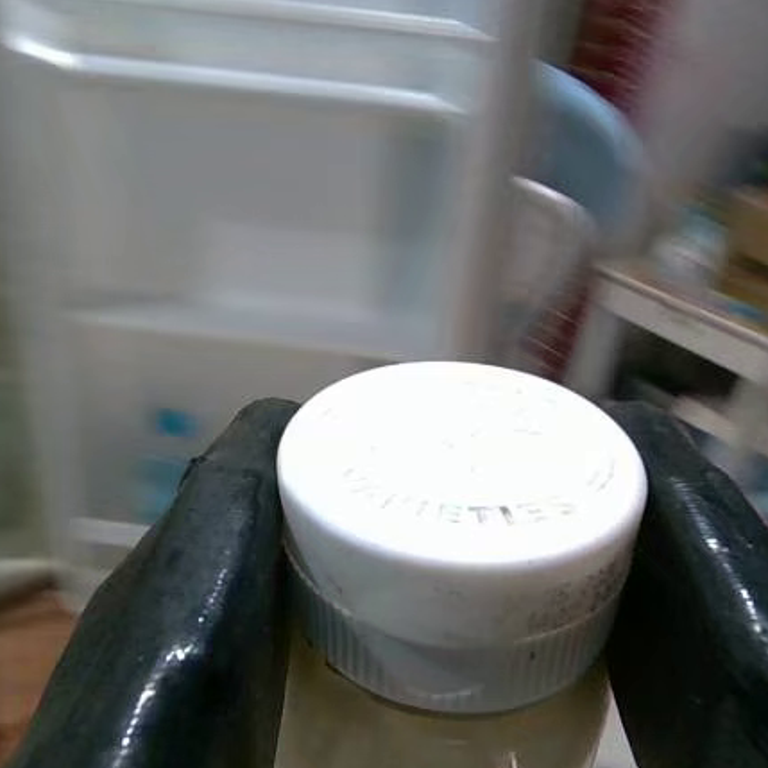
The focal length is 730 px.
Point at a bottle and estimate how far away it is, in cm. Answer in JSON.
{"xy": [462, 498], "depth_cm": 6.6}
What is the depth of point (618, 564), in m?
0.065
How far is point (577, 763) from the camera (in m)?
0.086
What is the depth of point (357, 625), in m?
0.066
